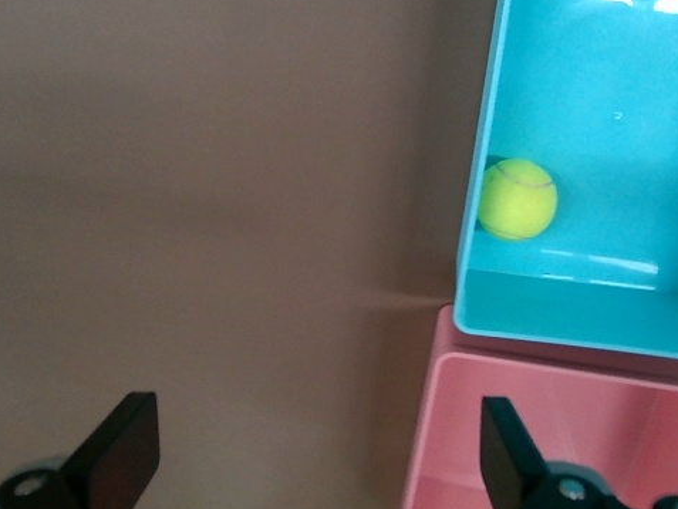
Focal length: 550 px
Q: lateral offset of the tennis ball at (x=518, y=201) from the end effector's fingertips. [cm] 13.7 centimeters right.
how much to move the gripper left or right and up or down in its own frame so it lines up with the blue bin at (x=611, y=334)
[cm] 20.9 centimeters right / 6.9 centimeters down.
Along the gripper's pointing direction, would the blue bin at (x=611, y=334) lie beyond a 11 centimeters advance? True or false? True.
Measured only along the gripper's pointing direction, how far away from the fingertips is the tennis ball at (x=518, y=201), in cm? Approximately 27.1 centimeters.
